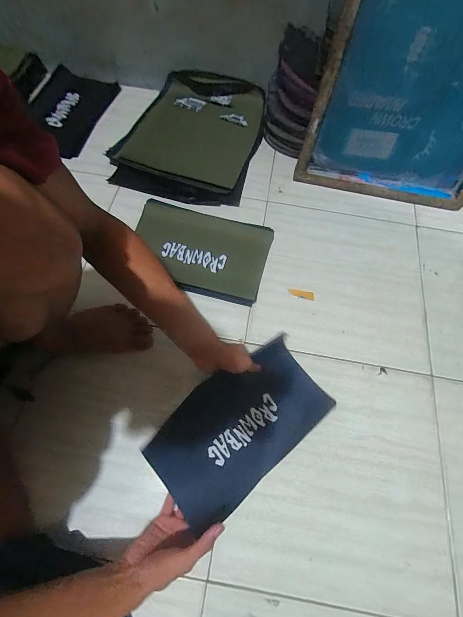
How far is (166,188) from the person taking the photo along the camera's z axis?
2.454ft

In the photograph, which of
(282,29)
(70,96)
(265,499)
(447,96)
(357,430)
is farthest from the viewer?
(70,96)

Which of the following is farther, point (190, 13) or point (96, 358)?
point (190, 13)

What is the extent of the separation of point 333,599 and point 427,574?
163 millimetres

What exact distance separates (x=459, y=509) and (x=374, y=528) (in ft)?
0.53

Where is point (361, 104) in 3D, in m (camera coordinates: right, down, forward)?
(0.294, -0.462, 0.645)

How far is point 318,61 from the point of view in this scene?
64.4 centimetres

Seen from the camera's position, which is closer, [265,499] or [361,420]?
[265,499]

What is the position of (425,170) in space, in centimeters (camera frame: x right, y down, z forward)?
(50.5, -35.7, 74.0)

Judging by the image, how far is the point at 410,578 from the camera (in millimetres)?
468

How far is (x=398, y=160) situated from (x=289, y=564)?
908 millimetres

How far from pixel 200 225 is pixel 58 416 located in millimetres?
506

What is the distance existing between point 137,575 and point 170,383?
0.28 metres

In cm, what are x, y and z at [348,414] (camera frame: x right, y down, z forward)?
(23.1, 20.8, 56.0)

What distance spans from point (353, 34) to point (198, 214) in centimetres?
46.0

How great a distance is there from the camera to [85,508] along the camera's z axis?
0.48 meters

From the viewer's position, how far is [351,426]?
0.55 meters

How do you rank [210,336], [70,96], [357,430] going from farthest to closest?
[70,96] → [357,430] → [210,336]

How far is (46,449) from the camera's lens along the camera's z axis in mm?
509

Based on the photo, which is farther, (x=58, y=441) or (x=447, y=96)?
(x=447, y=96)

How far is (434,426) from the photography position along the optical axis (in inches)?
22.04

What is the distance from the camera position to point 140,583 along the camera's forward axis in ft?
1.21

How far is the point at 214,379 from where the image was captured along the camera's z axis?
1.818ft
